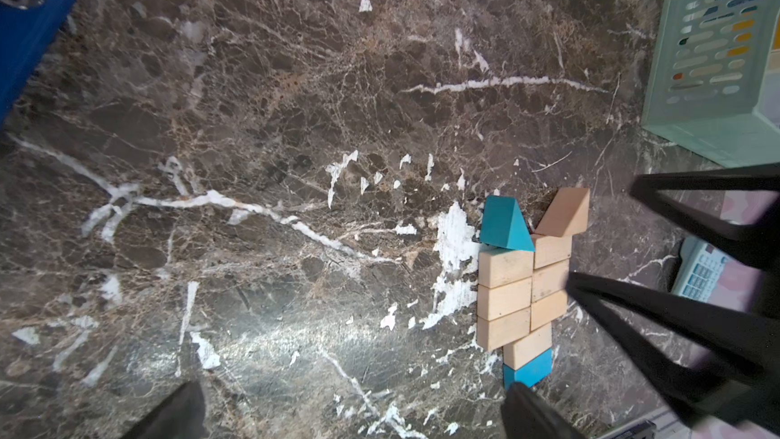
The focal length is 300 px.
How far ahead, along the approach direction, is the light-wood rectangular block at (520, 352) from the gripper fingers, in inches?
Roughly 6.2 in ahead of the tips.
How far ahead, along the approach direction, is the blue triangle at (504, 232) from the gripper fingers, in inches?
Roughly 6.8 in ahead of the tips.
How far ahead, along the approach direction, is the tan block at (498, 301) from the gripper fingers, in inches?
Roughly 6.3 in ahead of the tips.
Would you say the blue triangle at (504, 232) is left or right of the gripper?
Should be right.
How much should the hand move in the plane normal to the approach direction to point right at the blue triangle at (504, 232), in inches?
Aligning the claw with the blue triangle at (504, 232) in the gripper's own frame takes 5.2 in right and 1.4 in down.
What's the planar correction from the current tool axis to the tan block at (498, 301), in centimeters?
The alignment correction needed for the tan block at (498, 301) in the gripper frame is 13.7 cm right and 9.7 cm down.
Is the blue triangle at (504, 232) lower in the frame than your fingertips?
No.
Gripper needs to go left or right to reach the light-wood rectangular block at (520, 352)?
I'm going with right.
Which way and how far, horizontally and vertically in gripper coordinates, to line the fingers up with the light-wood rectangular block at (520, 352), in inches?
It's 6.7 in right and 6.2 in down in the gripper's frame.
